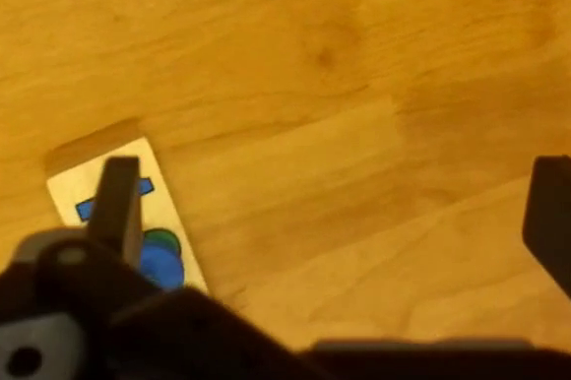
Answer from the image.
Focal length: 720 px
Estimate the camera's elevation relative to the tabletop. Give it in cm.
~35.2 cm.
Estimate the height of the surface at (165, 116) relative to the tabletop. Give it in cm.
~0.0 cm.
